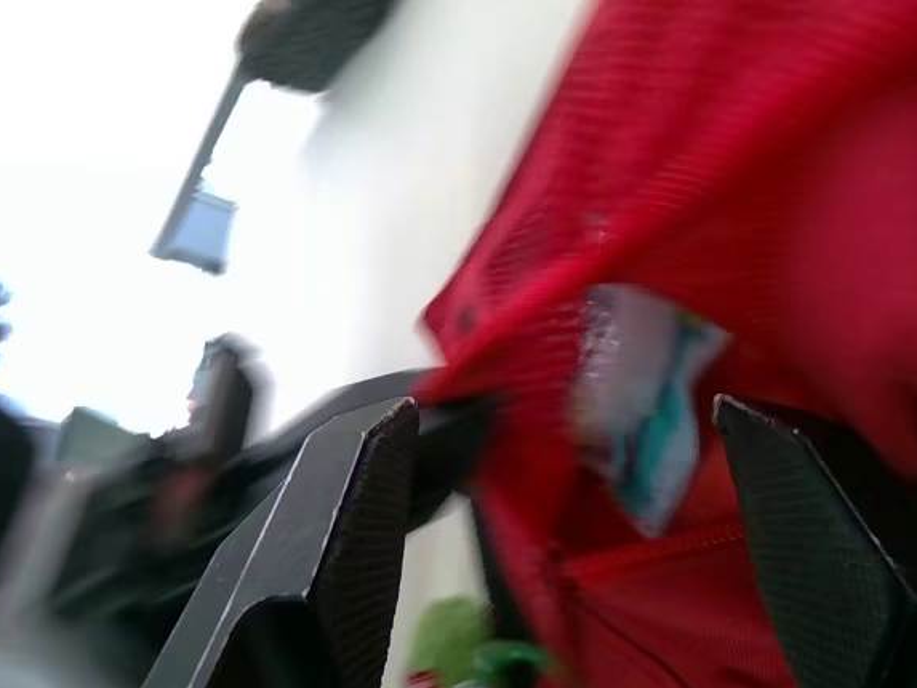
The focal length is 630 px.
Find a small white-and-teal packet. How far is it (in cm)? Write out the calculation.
Position in the image: (648, 402)
Endpoints: (572, 394), (696, 425)
Size in the image = √((696 − 572)² + (425 − 394)²) = 128 px
Physical size ≈ 2.5 cm
Distance = focal length × physical size / size in the image = 630 × 2.5 / 128 = 12.3 cm
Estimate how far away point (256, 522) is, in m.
0.066
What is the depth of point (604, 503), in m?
0.131
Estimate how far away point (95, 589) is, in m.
0.122
